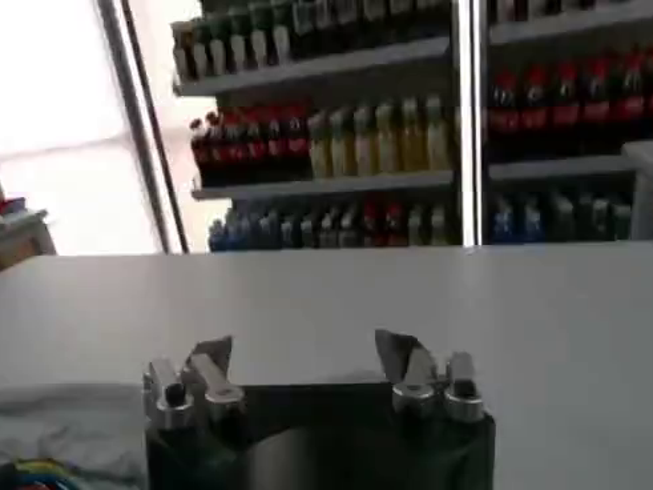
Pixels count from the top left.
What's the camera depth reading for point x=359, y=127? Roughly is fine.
4 feet
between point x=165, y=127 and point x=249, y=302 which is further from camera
Point x=165, y=127
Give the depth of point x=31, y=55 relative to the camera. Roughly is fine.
8 feet
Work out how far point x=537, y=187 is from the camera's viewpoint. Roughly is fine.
5 feet
